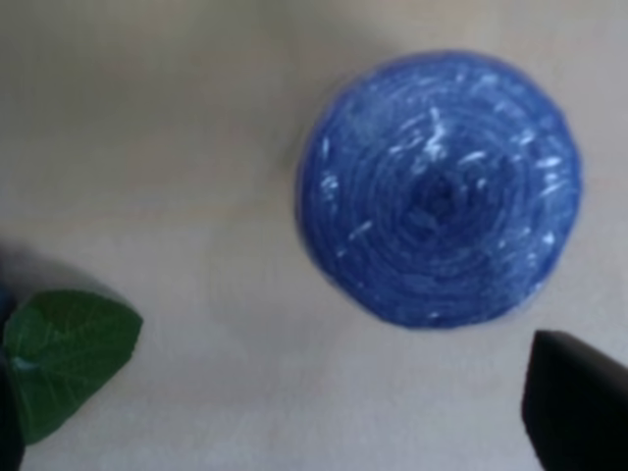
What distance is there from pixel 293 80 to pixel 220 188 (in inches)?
2.05

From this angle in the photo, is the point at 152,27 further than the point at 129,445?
No

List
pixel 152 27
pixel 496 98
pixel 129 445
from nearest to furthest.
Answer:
pixel 496 98 → pixel 152 27 → pixel 129 445

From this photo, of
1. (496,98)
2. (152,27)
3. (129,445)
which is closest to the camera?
(496,98)

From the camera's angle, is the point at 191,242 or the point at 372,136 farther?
the point at 191,242

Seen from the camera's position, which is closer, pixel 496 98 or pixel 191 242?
pixel 496 98

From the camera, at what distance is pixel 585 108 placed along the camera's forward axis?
0.771 feet

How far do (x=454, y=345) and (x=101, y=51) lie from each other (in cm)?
18.6

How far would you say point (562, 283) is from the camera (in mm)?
252

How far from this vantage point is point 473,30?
0.23 meters

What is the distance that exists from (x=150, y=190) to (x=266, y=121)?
55 mm

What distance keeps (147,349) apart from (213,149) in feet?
0.30

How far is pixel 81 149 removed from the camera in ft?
0.80

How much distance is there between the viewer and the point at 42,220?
0.820ft

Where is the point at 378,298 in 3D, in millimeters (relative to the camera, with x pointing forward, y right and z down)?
(134, 13, 11)

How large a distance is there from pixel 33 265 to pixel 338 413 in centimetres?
14.5

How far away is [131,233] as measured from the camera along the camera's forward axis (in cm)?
25.0

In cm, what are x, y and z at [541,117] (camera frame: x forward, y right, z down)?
(12.3, 4.5, -2.7)

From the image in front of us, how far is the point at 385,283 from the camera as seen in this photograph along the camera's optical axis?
0.13 metres

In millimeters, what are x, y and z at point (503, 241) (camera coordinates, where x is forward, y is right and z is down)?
(130, 40, -1)

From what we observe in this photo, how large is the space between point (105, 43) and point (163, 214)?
0.225ft

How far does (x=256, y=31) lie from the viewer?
0.757 ft

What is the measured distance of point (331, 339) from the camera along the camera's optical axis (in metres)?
0.26
